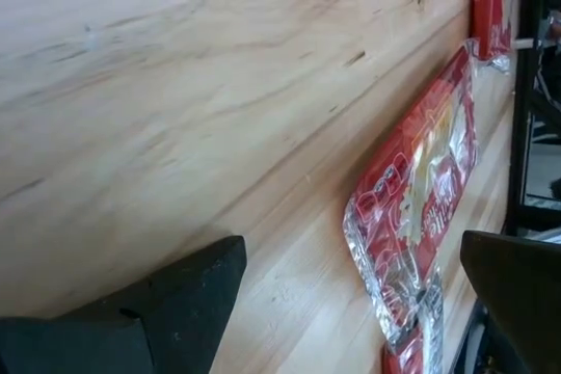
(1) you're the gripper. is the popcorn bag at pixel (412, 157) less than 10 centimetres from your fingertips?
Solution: Yes
